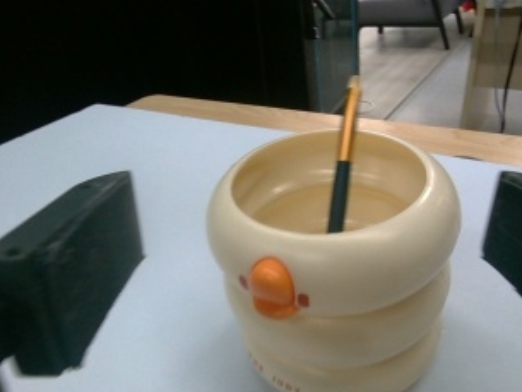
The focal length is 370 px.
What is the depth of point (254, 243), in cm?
12.5
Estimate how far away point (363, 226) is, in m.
0.186
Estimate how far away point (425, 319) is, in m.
0.144
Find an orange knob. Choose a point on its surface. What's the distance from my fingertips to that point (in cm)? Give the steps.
Where the fingertips would meet: at (321, 228), depth ≈ 11.2 cm
Orange knob: at (271, 281), depth ≈ 11.8 cm
Ahead = object depth - fingertip depth = 11.8 - 11.2 = 0.6 cm
Right of the fingertips ≈ -1.5 cm
Down from the fingertips ≈ 1.7 cm
Straight-line distance = √(ahead² + right² + down²) = √(0.6² + (-1.5)² + 1.7²) = 2.3 cm
